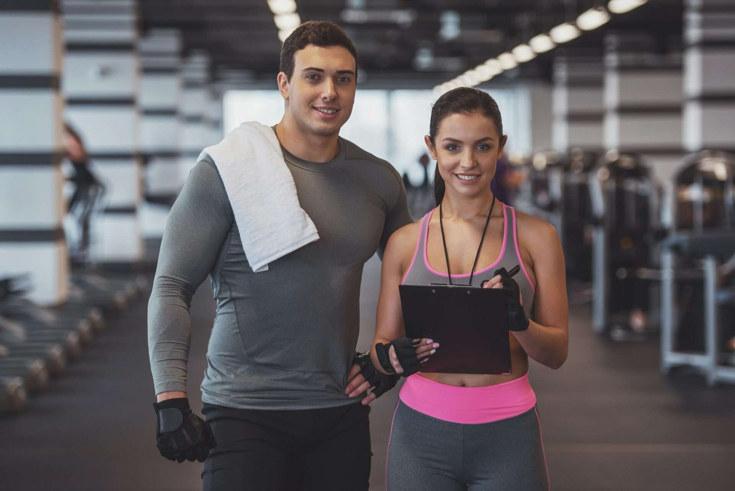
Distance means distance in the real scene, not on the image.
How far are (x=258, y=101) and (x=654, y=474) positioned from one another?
80.1 ft

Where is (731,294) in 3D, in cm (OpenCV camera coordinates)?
(237, 32, 568)

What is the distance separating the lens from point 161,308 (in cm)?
192

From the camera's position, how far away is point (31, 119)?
7859 millimetres

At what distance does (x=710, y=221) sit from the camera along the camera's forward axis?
6371mm

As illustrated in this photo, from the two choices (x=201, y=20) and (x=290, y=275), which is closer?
(x=290, y=275)

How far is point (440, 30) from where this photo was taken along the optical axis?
51.1 feet

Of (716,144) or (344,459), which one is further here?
(716,144)

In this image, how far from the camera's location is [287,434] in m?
1.95

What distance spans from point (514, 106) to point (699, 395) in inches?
869

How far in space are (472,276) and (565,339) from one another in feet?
0.82

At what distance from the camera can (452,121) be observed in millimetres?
1870

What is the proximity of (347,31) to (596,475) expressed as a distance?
13.8 metres

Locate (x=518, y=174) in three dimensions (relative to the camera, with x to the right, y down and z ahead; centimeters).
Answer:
(226, -106, 1310)

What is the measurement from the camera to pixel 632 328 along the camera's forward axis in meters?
7.79

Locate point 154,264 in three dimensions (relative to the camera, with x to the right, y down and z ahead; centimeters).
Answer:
(-317, 29, 1298)

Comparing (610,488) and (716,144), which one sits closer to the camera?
(610,488)

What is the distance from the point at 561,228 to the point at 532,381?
373 cm

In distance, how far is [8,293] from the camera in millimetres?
5348

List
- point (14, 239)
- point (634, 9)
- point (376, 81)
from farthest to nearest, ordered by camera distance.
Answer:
point (376, 81), point (634, 9), point (14, 239)

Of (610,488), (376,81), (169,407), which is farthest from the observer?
(376,81)

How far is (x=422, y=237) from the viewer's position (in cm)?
195

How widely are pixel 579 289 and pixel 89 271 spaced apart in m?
5.84
